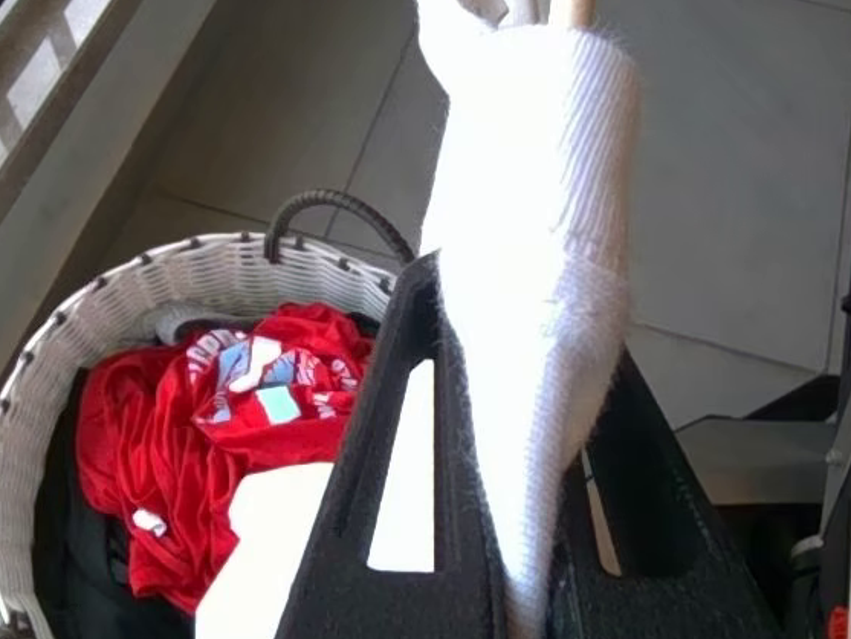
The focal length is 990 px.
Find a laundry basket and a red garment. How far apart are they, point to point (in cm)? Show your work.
Laundry basket: pixel (234, 272), depth ≈ 79.9 cm
Red garment: pixel (199, 418), depth ≈ 70.7 cm
Gap across the image ≈ 10.8 cm
Depth gap = 79.9 - 70.7 = 9.2 cm
Distance = sqrt(gap across the image^2 + depth gap^2) = sqrt(10.8^2 + 9.2^2) = 14.2 cm
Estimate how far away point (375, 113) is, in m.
1.262
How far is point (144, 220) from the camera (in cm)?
116.8
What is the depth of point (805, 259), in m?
1.175
